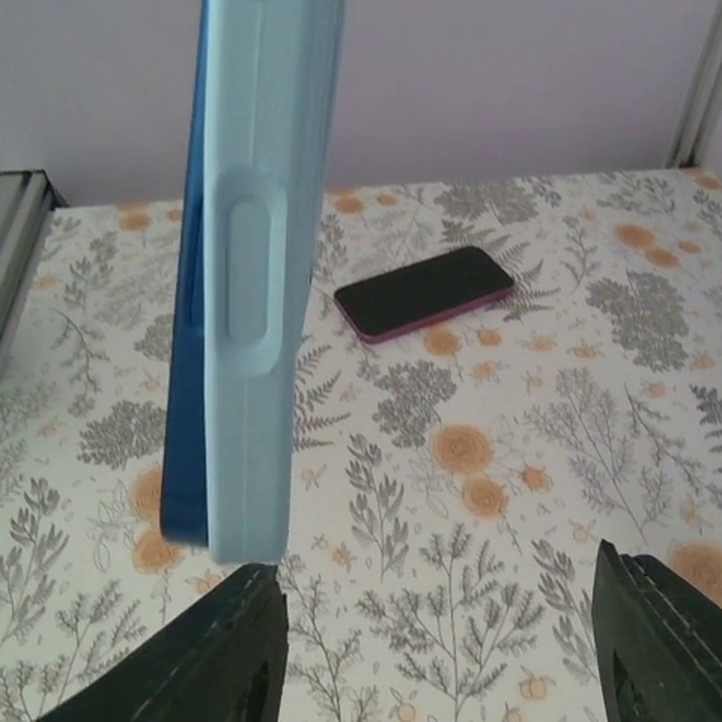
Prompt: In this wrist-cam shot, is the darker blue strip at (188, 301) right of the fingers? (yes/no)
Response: no

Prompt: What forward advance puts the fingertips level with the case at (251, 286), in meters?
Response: It's 0.006 meters.

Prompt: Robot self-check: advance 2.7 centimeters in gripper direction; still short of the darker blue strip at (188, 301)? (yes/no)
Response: no

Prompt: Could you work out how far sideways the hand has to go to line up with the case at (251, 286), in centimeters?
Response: 2.6 centimeters to the left, roughly.

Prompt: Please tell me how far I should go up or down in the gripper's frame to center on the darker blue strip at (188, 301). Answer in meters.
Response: You'd move 0.041 meters up.

